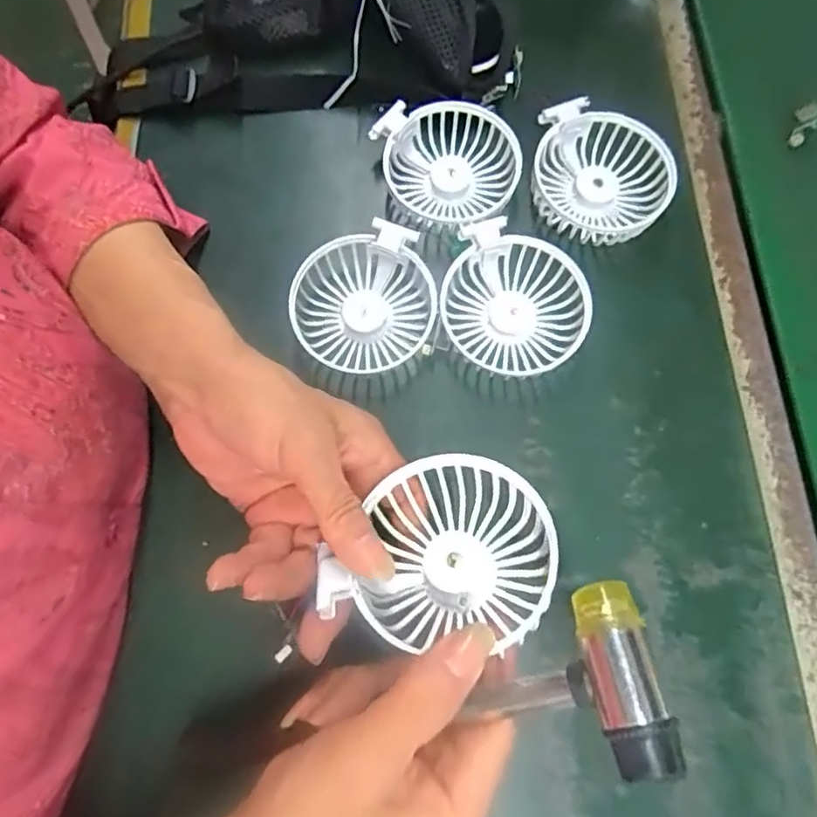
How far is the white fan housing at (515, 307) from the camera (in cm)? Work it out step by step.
Edges: (503, 217), (503, 377)
Physical size ≈ 10.1 cm
Size in the image = 377 − 217 = 160 px
Focal length ≈ 610 px
Depth = focal length × physical size / size in the image = 610 × 10.1 / 160 = 38.5 cm
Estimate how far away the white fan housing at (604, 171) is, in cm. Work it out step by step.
Edges: (584, 97), (584, 244)
Physical size ≈ 9.9 cm
Size in the image = 244 − 97 = 147 px
Depth = focal length × physical size / size in the image = 610 × 9.9 / 147 = 41.1 cm
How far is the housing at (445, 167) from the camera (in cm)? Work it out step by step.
Edges: (381, 166), (522, 166)
Physical size ≈ 9.6 cm
Size in the image = 522 − 381 = 141 px
Depth = focal length × physical size / size in the image = 610 × 9.6 / 141 = 41.5 cm
